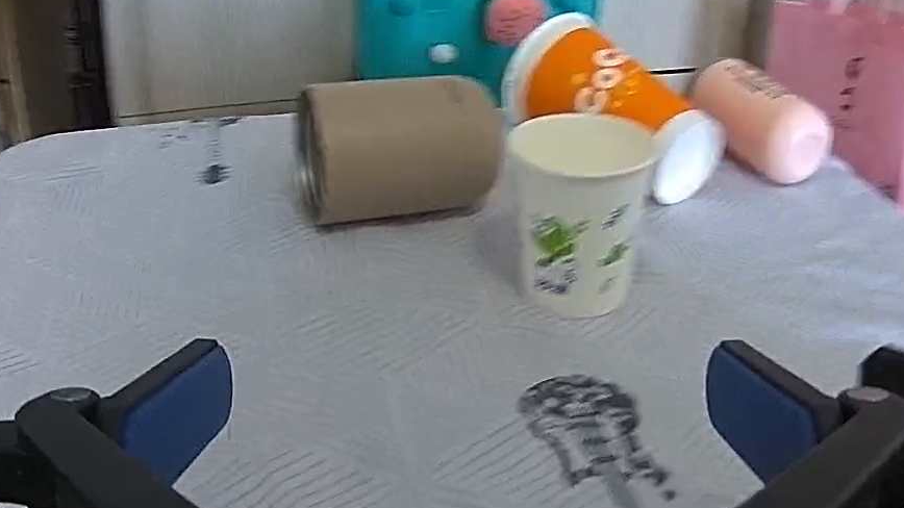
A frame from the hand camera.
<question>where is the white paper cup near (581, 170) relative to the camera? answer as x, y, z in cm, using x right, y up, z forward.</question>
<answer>(5.7, -0.2, 35.7)</answer>
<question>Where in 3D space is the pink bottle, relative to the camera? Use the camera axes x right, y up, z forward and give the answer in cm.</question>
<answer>(21.8, 1.9, 49.2)</answer>
